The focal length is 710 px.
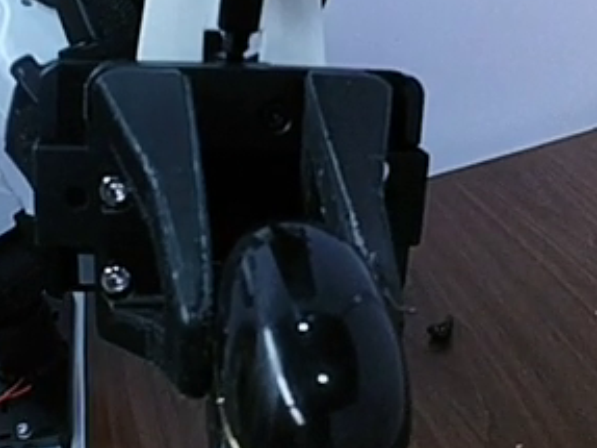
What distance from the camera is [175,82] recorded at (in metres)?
0.146

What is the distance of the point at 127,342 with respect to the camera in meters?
0.146

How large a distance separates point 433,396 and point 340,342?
0.446 metres

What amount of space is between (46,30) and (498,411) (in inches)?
15.09

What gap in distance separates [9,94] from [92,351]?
34.4 cm

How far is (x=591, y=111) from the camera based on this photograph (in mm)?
861

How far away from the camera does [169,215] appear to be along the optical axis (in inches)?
4.53

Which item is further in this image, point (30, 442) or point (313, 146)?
point (30, 442)

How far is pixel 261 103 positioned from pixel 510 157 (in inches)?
26.22

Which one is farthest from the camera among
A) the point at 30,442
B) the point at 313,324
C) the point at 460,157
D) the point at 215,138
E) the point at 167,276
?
the point at 460,157

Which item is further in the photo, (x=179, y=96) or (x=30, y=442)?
(x=30, y=442)

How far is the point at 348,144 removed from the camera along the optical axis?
138 millimetres

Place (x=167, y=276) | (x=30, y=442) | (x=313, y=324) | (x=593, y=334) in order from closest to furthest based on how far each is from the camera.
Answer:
(x=313, y=324) → (x=167, y=276) → (x=30, y=442) → (x=593, y=334)

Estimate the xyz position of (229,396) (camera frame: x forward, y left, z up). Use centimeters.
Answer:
(8.4, 0.8, -2.1)

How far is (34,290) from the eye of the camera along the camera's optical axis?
0.517 meters

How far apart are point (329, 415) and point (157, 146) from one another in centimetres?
7.1

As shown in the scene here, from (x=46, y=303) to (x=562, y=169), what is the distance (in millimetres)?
541

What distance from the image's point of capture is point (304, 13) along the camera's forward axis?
17.9 centimetres

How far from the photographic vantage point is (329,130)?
141 mm

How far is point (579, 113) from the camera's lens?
33.69 inches

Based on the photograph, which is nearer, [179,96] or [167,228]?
[167,228]

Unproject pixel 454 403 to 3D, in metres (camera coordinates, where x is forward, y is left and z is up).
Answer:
(0.493, -0.112, -0.130)

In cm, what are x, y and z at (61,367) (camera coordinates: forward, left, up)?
(55.5, 19.3, -12.2)
